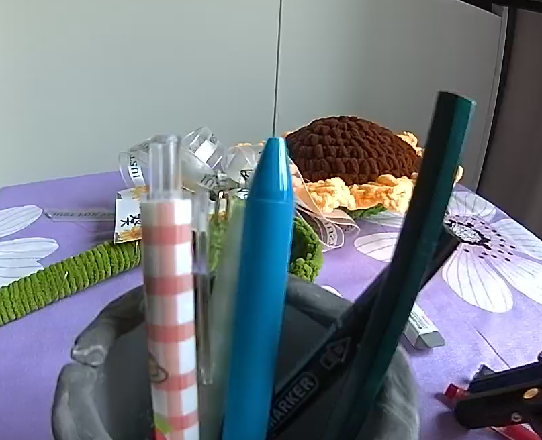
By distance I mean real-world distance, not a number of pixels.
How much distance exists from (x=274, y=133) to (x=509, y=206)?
613 mm

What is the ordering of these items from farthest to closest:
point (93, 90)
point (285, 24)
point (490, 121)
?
point (490, 121), point (285, 24), point (93, 90)

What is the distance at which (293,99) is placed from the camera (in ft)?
2.33

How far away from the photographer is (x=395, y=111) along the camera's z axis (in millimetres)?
785

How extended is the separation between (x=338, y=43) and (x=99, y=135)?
0.44 metres

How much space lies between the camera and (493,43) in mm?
779

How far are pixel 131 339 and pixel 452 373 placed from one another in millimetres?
192

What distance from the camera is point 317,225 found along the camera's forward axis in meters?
0.31

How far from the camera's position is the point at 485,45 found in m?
0.78

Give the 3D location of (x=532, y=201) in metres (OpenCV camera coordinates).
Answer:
(0.610, -0.073, 0.827)

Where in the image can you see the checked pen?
(170, 347)

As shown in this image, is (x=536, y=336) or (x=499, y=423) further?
(x=536, y=336)

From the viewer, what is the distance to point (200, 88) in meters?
0.65

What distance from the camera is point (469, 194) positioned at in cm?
48.5

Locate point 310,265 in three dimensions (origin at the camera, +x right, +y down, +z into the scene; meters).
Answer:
(0.024, 0.027, 0.245)

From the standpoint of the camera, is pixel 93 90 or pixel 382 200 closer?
pixel 382 200

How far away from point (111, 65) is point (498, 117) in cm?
86.4

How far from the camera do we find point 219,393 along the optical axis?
82 millimetres
